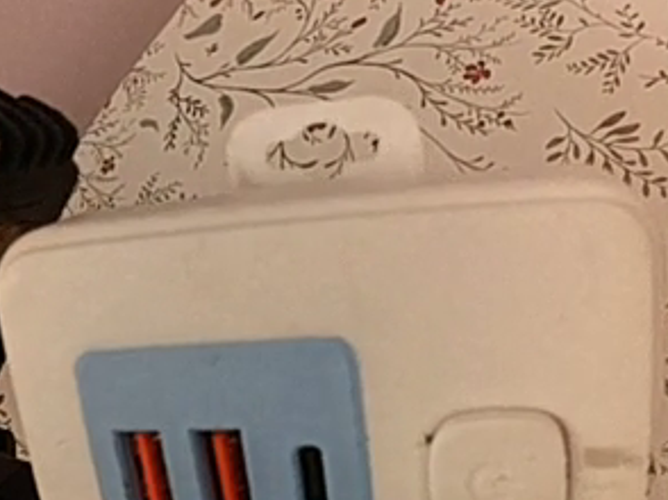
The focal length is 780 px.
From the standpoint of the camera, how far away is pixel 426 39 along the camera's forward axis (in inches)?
15.92

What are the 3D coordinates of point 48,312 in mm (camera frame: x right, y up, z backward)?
(-33, -7, -86)

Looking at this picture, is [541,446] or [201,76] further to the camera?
[201,76]

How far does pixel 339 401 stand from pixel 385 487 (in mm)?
11

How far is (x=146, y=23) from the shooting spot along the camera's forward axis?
0.594m

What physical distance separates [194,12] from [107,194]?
0.489 ft

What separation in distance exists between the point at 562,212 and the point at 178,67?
46.9 centimetres

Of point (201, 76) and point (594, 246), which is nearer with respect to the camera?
point (594, 246)

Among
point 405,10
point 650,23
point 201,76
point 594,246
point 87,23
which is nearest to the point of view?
point 594,246

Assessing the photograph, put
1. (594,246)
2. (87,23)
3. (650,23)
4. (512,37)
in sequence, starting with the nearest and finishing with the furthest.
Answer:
1. (594,246)
2. (650,23)
3. (512,37)
4. (87,23)

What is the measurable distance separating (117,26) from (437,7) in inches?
11.15

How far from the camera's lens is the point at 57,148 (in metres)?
0.106

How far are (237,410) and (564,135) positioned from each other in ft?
0.932

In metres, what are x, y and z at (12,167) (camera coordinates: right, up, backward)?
(-0.042, 0.012, -0.096)

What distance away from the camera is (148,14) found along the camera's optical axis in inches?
23.36

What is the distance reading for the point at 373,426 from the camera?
0.267 ft

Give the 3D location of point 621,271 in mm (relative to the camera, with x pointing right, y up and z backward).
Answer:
(29, -2, -74)

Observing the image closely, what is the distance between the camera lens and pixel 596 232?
0.242ft

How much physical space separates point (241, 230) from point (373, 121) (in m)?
0.027

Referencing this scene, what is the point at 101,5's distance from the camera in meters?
0.563

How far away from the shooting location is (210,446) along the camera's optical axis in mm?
87

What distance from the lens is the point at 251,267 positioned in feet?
0.266

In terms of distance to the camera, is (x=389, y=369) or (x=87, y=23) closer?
(x=389, y=369)
